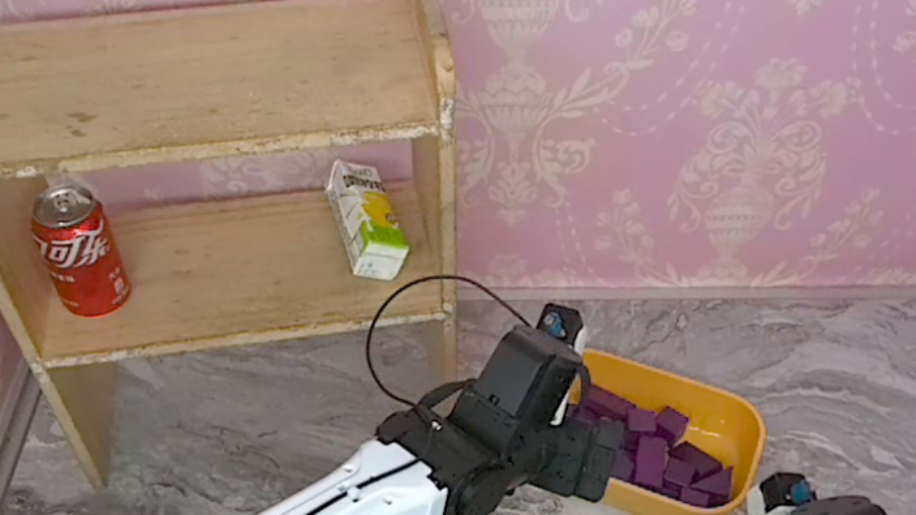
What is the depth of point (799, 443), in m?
1.088
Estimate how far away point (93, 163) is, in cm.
73.5
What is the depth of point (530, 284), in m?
1.263
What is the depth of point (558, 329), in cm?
77.2
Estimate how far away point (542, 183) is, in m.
1.131
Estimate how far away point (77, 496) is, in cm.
103.8
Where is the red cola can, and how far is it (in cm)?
(73, 237), 83.9 cm
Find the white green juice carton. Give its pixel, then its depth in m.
(374, 244), 0.905 m
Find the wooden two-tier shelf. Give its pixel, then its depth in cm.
(160, 181), 113.3 cm
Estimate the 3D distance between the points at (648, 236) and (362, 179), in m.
0.397
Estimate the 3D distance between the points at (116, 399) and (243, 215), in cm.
28.8
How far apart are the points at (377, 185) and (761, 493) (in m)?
0.473
